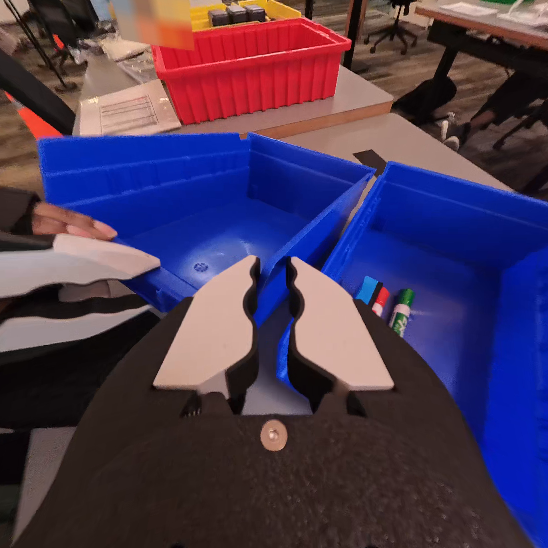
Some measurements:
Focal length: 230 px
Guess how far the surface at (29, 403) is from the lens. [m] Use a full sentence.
Relative to the camera, the surface at (29, 403) sits at a depth of 0.233 meters.

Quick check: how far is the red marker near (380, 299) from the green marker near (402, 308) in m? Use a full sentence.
As the crow flies, the red marker near (380, 299) to the green marker near (402, 308) is 0.025 meters.

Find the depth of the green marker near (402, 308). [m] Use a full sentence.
The distance from the camera to the green marker near (402, 308) is 0.269 meters.

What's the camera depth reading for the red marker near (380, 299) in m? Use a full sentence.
Seen from the camera, the red marker near (380, 299) lies at a depth of 0.282 meters.

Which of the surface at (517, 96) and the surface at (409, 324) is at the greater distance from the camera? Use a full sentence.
Comparing how far the surface at (517, 96) and the surface at (409, 324) are from the camera, the farther is the surface at (517, 96).

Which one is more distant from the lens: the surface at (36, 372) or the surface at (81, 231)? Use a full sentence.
Of the pair the surface at (36, 372) and the surface at (81, 231), the one farther out is the surface at (36, 372).

